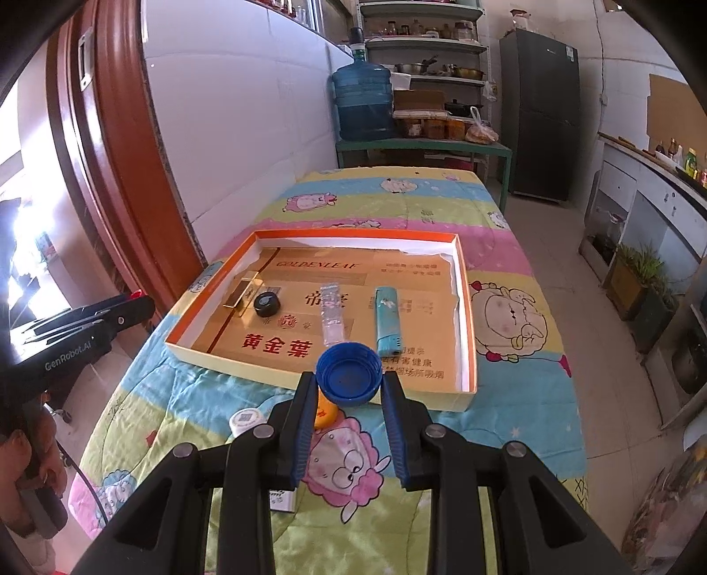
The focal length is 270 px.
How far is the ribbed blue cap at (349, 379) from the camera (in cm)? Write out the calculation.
True span ≈ 3.1 cm
Opposite edges: (344, 342), (353, 406)
Span in the image = √((353 − 344)² + (406 − 342)²) = 65 px
Distance from the camera = focal length × true span / span in the image = 270 × 3.1 / 65 = 12.9 cm
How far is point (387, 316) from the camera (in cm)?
26.0
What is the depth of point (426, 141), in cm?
100.8
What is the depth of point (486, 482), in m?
0.06
